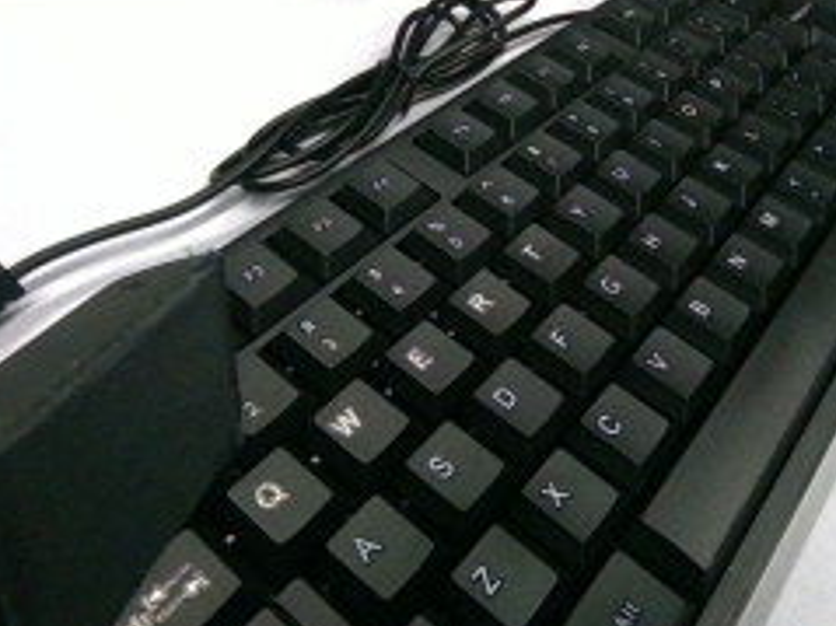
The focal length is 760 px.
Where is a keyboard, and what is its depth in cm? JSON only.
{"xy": [564, 309], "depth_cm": 16.6}
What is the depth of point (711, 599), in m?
0.132
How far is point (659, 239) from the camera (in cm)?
18.4
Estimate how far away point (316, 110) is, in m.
0.222
